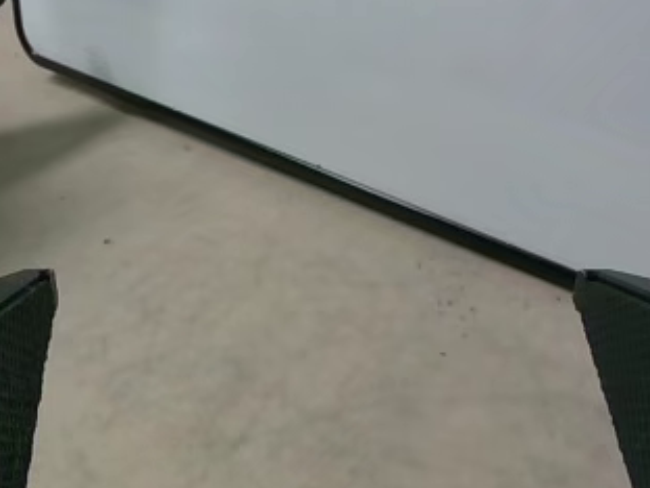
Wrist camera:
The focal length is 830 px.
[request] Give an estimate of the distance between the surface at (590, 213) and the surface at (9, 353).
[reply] around 14.5 cm
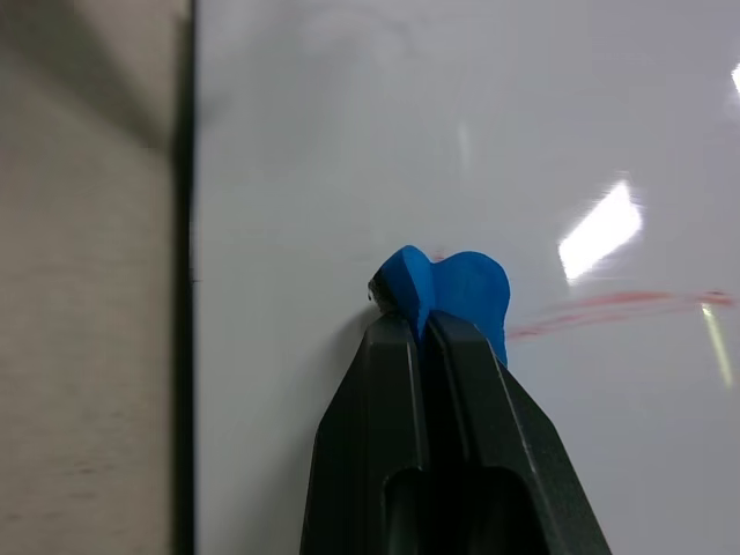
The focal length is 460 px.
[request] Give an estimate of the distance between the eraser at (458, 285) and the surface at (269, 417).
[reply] around 5.2 cm
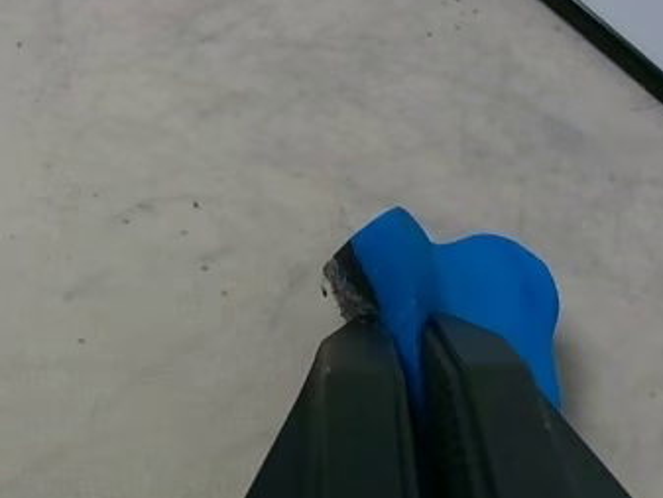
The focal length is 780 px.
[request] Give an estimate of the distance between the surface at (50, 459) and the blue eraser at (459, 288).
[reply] around 6.2 cm
